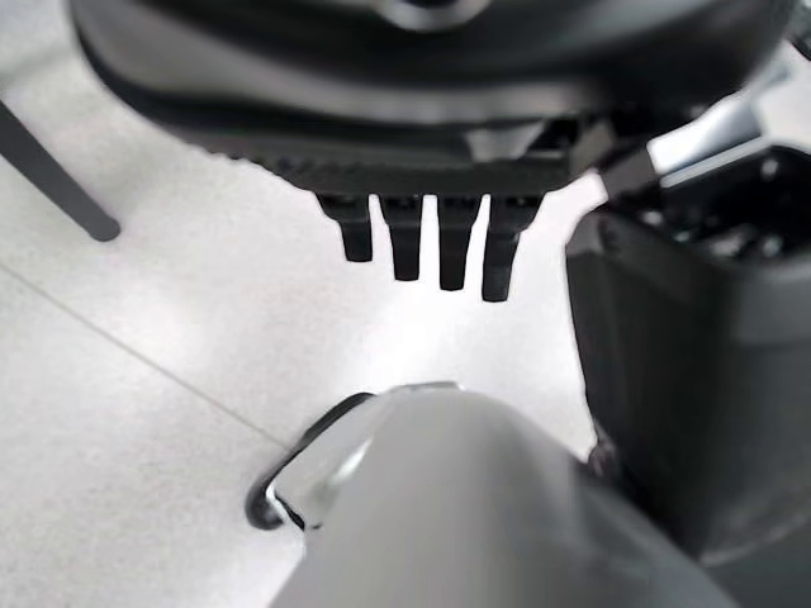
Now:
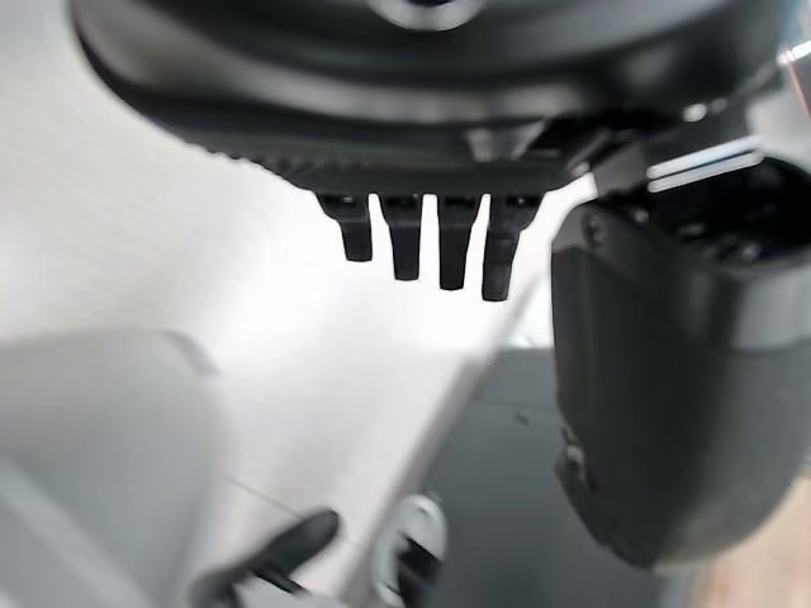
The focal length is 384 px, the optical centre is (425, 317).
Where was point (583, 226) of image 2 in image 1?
on the gripper
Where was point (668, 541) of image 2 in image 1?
on the gripper
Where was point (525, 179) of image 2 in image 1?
on the gripper
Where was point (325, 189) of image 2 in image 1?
on the gripper
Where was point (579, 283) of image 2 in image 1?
on the gripper
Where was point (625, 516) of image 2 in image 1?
on the gripper
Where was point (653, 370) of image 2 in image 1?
on the gripper
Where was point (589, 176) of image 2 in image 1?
on the gripper
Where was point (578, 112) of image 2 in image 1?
on the gripper
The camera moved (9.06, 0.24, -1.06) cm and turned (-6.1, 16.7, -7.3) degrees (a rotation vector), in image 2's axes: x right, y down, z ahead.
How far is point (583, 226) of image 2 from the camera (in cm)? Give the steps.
Same point in image 1: it moves with the camera, so can't triangulate
Depth ≈ 6.4 cm
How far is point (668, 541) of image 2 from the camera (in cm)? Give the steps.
Same point in image 1: it moves with the camera, so can't triangulate
Depth ≈ 6.7 cm
